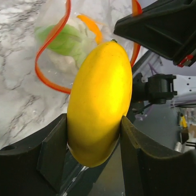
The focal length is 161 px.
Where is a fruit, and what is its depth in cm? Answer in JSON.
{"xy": [98, 94], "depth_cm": 12.2}
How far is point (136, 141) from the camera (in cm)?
8.5
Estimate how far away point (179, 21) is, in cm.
16.8
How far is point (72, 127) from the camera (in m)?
0.127
